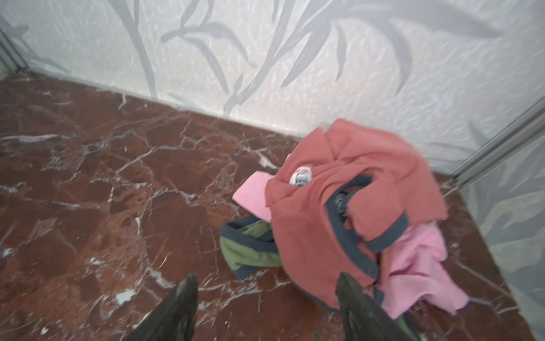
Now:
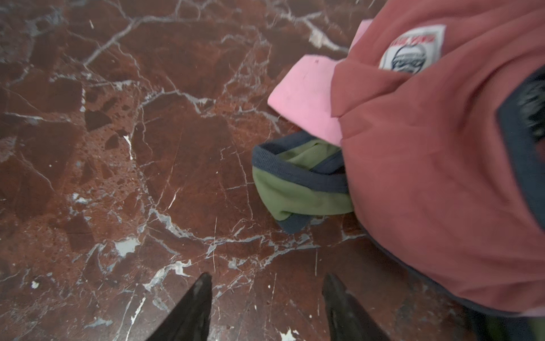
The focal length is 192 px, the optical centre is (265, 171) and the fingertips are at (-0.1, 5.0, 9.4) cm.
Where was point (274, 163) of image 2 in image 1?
[233, 233]
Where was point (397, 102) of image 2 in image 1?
[292, 200]
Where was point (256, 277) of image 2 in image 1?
[217, 315]
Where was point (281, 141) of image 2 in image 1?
[240, 221]
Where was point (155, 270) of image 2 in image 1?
[144, 314]
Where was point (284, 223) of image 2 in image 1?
[237, 272]
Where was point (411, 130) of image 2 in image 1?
[298, 214]
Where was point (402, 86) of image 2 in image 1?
[295, 192]
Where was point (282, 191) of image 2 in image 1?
[237, 251]
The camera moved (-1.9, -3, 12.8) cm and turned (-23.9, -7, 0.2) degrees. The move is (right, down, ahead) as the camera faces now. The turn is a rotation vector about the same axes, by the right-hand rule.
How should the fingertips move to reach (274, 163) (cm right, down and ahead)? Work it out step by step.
In image 1: (233, 233)
Lens distortion: small
Corrected for the turn = (233, 233) rotated by (23.9, 7, -0.2) degrees = (258, 151)
Parallax in x = 258 - 274 = -16 px
Pixels from centre = 258 - 265 = -7 px
Depth = (focal length · move right - pixels from centre · move ahead) / parallax = (192 · (-1.9) - (-7) · 12.8) / (-16) = (-364.8 - (-89.6)) / (-16) = -275.2 / (-16) = 17.2 cm
Right of the camera = (x - centre x) · depth / focal length = (274 - 265) · 17.2 / 192 = 0.8 cm
Down from the camera = (y - centre y) · depth / focal length = (163 - 171) · 17.2 / 192 = -0.7 cm
Offset = (right, down, depth) - fingertips = (0.8, -0.7, 17.2) - (-0.1, 5.0, 9.4) = (0.9, -5.7, 7.8) cm
Between the fingers? no
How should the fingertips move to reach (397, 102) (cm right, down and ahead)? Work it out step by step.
In image 1: (292, 200)
Lens distortion: small
Corrected for the turn = (292, 200) rotated by (23.9, 7, -0.2) degrees = (318, 118)
Parallax in x = 318 - 397 = -79 px
Pixels from centre = 318 - 265 = 53 px
Depth = (focal length · move right - pixels from centre · move ahead) / parallax = (192 · (-1.9) - 53 · 12.8) / (-79) = (-364.8 - 678.4) / (-79) = -1043.2 / (-79) = 13.2 cm
Right of the camera ≈ 9.1 cm
Down from the camera ≈ -4.5 cm
Offset = (right, down, depth) - fingertips = (9.1, -4.5, 13.2) - (-0.1, 5.0, 9.4) = (9.2, -9.5, 3.8) cm
Between the fingers? no
